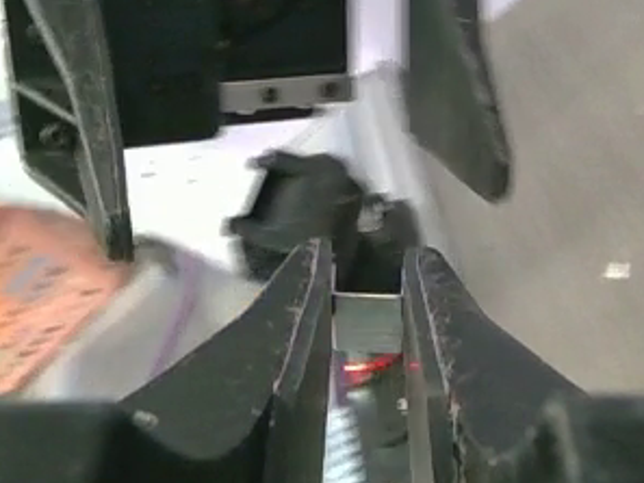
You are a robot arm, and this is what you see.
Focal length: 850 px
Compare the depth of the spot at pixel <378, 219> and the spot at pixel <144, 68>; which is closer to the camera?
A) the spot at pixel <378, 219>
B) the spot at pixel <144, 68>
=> B
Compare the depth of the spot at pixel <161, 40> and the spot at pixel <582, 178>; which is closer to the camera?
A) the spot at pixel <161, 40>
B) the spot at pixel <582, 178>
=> A
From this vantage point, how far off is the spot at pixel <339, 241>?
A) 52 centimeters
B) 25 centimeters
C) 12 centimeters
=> A
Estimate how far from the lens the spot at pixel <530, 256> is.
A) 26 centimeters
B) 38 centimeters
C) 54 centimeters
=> C
